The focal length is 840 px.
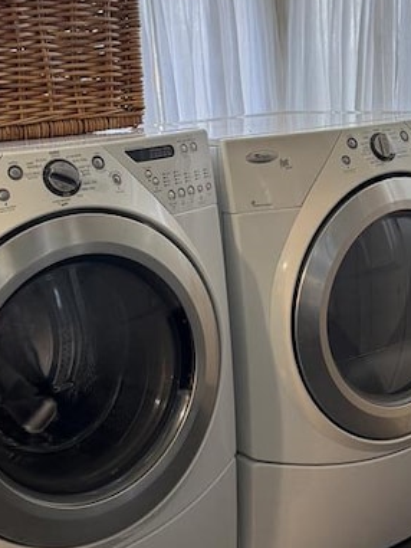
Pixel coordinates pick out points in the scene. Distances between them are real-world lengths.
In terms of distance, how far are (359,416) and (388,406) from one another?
0.28ft

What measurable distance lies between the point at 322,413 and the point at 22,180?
0.77m

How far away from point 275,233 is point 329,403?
356 millimetres

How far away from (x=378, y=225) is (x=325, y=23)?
3.68 ft

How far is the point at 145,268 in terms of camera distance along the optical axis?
54.4 inches

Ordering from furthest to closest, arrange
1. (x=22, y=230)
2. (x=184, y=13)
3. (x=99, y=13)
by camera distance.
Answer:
(x=184, y=13), (x=99, y=13), (x=22, y=230)

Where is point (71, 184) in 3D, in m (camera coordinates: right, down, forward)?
(-0.21, -0.14, 1.31)

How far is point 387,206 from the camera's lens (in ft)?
5.42

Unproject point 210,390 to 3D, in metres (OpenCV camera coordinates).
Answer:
(0.01, 0.21, 1.52)

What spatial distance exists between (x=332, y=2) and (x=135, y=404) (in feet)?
5.15

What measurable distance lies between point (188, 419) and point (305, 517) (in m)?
0.41

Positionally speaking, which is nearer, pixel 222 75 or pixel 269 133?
pixel 269 133

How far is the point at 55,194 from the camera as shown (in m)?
1.28

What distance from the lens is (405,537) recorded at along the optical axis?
1901mm

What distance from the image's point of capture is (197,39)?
8.20 ft

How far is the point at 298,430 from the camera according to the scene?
1.68m

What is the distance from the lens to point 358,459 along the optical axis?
1768 mm

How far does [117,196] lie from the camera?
136 centimetres

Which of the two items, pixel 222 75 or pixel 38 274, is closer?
pixel 38 274

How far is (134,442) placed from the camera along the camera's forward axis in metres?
1.47

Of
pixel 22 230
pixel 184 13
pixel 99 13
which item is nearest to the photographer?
pixel 22 230

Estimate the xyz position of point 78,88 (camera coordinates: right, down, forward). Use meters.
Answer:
(-0.23, -0.34, 1.52)
